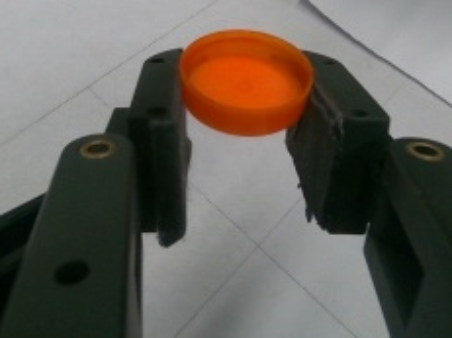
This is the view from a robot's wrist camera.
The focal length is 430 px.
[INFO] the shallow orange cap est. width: 1.2 inches
